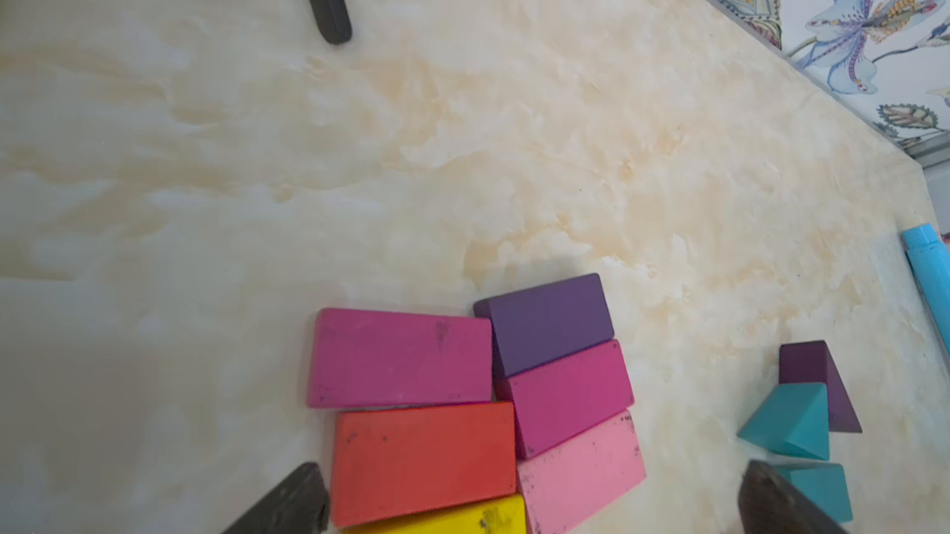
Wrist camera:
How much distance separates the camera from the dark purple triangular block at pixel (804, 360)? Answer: ~27 centimetres
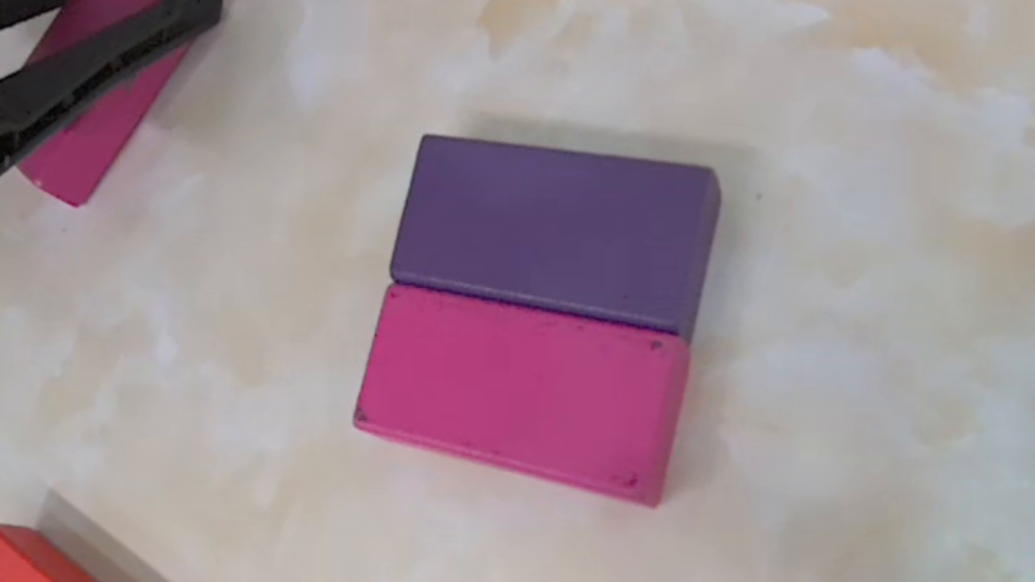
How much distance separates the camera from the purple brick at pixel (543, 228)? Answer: ~19 centimetres
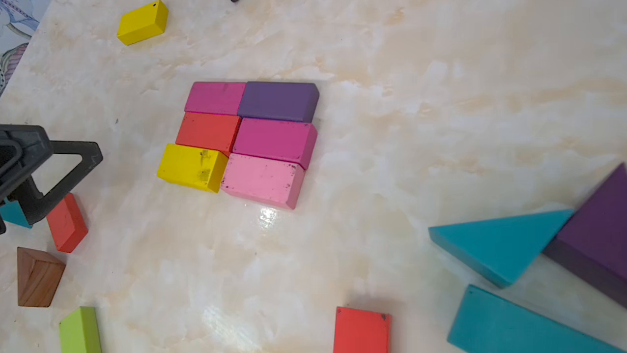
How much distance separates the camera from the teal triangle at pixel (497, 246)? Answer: ~15 centimetres
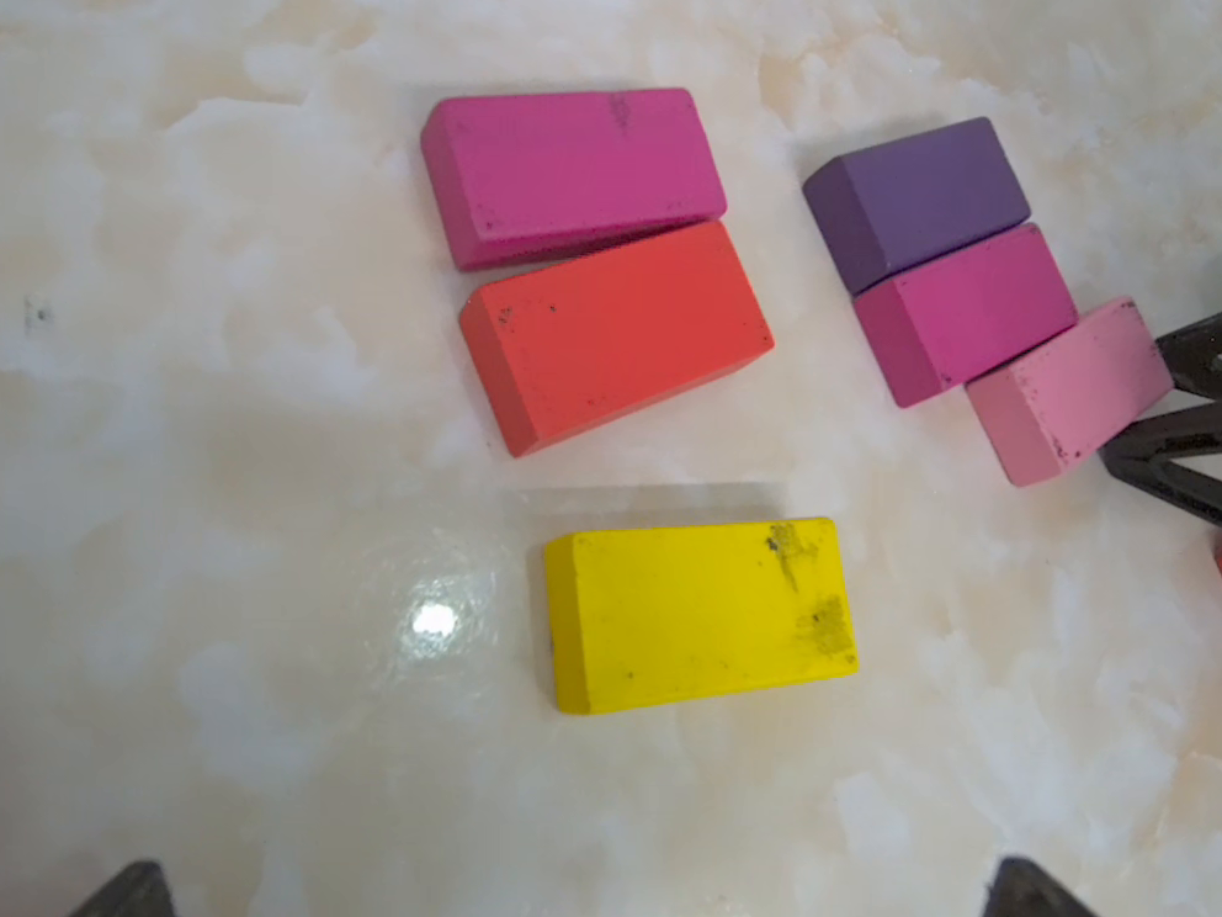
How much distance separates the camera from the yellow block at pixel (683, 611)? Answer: ~15 centimetres
